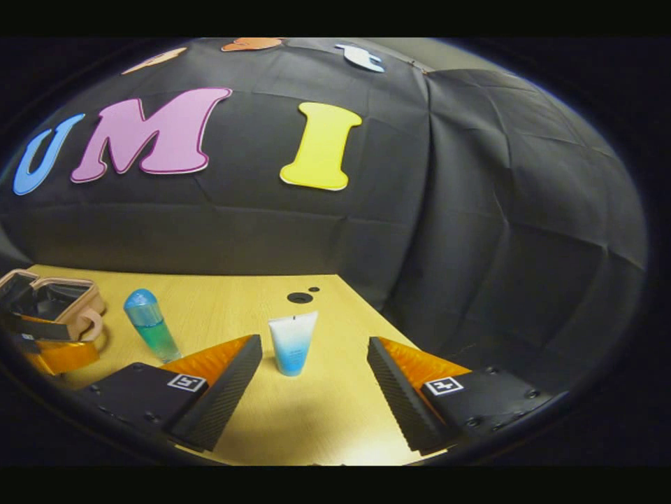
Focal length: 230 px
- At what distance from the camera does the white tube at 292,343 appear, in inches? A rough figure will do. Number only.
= 8
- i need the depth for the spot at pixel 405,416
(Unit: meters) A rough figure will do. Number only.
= 0.07
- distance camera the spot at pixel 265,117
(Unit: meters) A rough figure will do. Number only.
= 0.39
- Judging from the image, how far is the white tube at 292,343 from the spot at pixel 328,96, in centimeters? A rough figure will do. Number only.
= 62
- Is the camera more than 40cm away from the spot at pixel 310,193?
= Yep.
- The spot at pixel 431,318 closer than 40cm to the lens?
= Nope.
